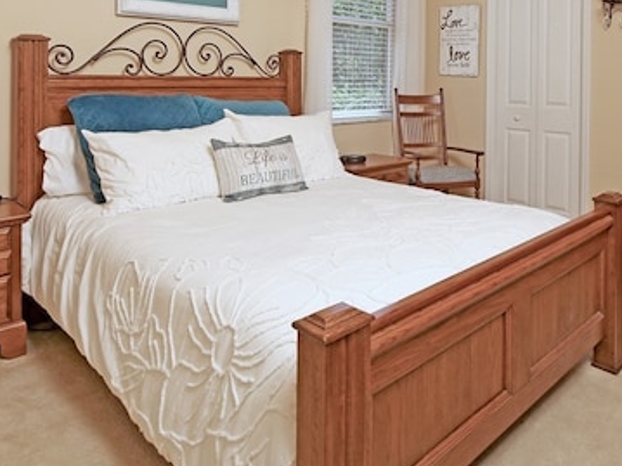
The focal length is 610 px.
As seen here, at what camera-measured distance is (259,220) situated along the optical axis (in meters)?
2.30

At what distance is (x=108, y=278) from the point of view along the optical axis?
2130 millimetres

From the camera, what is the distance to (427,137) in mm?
4592

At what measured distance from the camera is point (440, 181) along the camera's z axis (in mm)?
4136

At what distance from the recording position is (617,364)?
2.35 meters

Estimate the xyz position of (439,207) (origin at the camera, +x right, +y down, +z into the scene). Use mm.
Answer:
(529, -107, 2482)

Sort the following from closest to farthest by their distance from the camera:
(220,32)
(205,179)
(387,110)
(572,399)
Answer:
1. (572,399)
2. (205,179)
3. (220,32)
4. (387,110)

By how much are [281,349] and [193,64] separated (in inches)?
104

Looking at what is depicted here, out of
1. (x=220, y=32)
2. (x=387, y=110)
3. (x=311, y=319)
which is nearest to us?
(x=311, y=319)

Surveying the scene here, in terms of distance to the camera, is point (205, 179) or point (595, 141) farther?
point (595, 141)

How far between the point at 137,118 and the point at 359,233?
57.5 inches

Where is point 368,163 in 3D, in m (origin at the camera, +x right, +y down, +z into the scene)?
(0.37, -0.45, 3.93)

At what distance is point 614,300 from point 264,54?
2599mm

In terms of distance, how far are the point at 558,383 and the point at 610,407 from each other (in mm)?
208

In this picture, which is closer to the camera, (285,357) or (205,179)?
(285,357)

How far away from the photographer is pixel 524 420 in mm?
2077

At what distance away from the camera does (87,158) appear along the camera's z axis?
2821mm

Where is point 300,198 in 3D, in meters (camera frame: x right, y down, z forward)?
(-0.04, -0.15, 2.71)

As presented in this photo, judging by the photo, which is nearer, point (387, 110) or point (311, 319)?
point (311, 319)

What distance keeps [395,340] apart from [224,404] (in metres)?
0.44

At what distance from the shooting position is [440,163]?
4622 mm

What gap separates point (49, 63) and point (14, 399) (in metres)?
1.60

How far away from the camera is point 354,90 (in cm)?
456
